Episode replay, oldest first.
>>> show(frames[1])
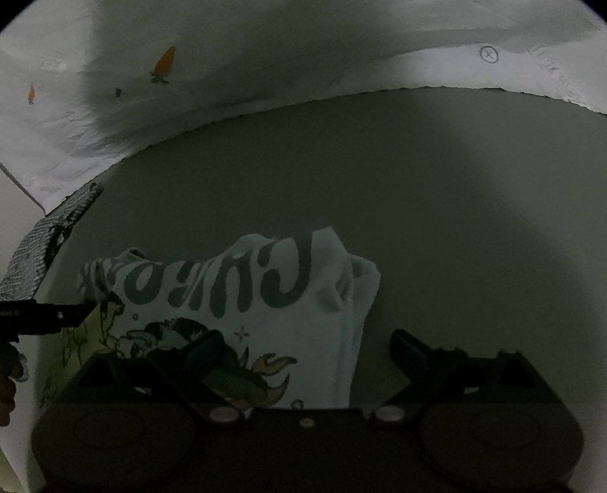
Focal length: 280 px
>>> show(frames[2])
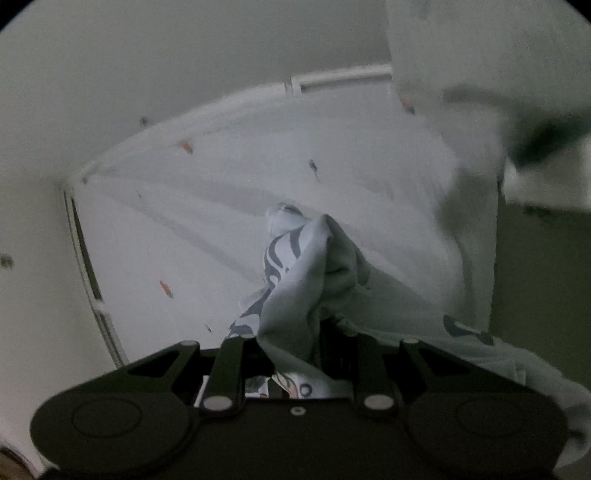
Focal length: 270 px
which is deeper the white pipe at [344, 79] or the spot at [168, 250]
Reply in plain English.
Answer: Depth comparison of the white pipe at [344, 79] and the spot at [168, 250]: the farther is the spot at [168, 250].
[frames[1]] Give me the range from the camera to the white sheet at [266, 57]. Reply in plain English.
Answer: The depth of the white sheet at [266, 57] is 276 mm.
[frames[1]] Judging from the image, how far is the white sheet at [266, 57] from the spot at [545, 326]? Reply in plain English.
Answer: Measured point to point, the white sheet at [266, 57] and the spot at [545, 326] are 378 mm apart.
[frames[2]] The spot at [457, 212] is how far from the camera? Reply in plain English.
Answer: From the lens, the spot at [457, 212] is about 508 mm away.
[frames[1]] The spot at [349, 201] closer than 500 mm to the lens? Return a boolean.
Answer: True
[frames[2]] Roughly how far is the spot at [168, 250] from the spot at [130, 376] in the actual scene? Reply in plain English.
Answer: The spot at [168, 250] and the spot at [130, 376] sit about 766 mm from each other.
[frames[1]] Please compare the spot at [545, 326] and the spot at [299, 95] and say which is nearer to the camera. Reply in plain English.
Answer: In the depth comparison of the spot at [545, 326] and the spot at [299, 95], the closer one is the spot at [545, 326].
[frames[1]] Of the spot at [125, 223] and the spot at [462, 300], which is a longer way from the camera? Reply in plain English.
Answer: Looking at the spot at [125, 223] and the spot at [462, 300], the one further back is the spot at [125, 223].
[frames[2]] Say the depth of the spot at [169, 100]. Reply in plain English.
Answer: In camera coordinates, the spot at [169, 100] has a depth of 511 mm.
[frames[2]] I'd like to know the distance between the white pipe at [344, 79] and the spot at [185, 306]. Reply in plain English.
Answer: Taking depth into account, the white pipe at [344, 79] and the spot at [185, 306] are 761 mm apart.
